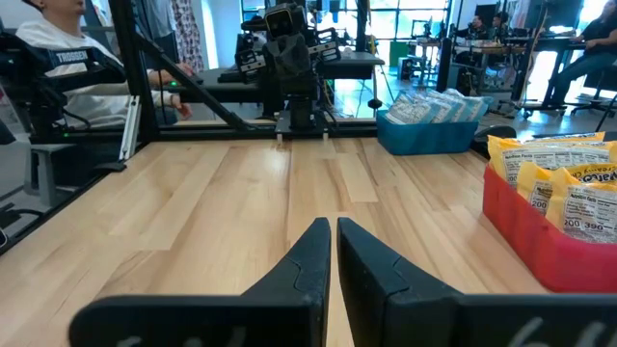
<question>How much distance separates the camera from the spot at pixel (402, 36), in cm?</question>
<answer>393.0 centimetres</answer>
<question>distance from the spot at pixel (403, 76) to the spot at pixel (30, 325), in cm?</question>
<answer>434.9 centimetres</answer>
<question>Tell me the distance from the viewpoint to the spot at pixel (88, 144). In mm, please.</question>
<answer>733 millimetres</answer>
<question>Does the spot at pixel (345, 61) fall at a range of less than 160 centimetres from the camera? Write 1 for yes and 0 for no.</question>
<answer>1</answer>
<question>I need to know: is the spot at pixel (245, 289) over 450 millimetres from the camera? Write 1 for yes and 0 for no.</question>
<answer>0</answer>
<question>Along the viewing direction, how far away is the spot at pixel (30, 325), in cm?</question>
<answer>27.4 centimetres</answer>
